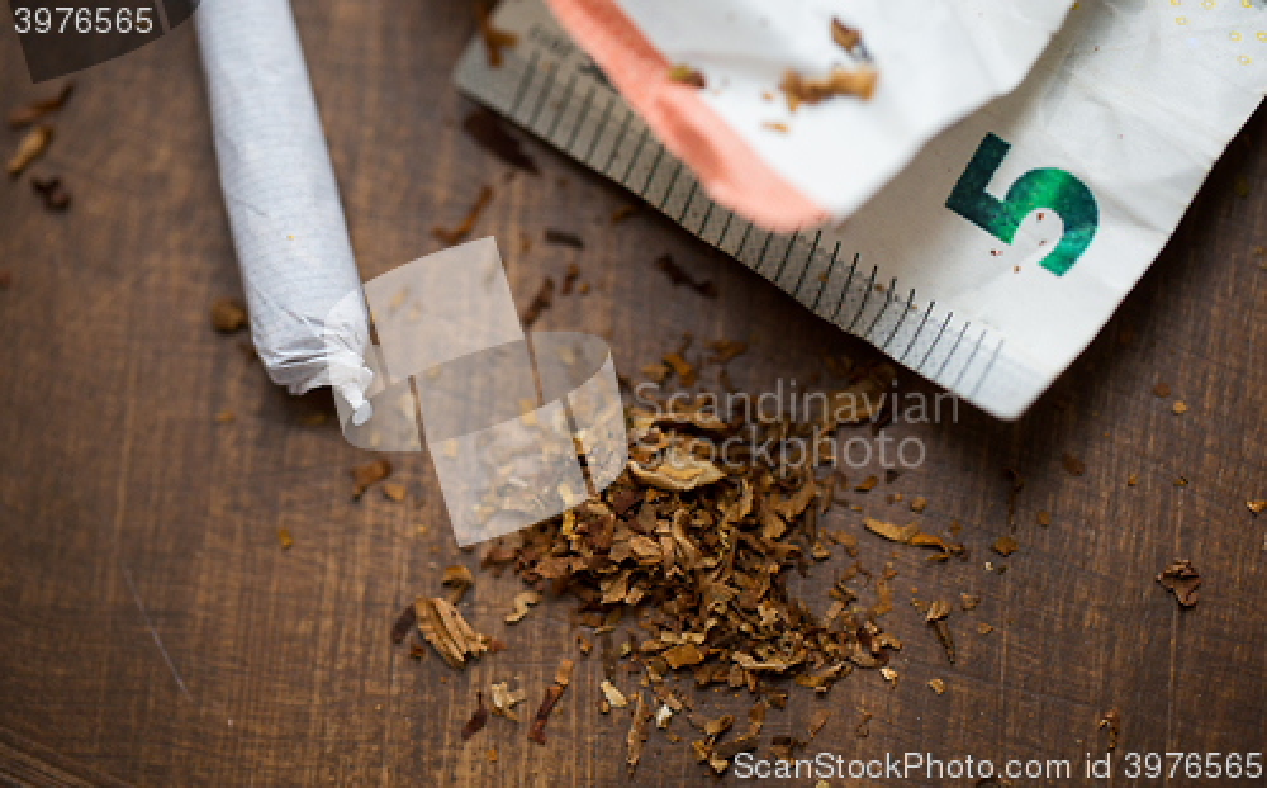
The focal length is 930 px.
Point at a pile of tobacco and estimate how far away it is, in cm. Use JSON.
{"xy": [703, 568], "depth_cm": 6.9}
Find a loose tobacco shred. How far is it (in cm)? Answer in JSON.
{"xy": [827, 84], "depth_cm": 6.5}
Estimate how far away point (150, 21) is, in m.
0.08
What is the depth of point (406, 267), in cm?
7.7
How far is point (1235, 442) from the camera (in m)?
0.07
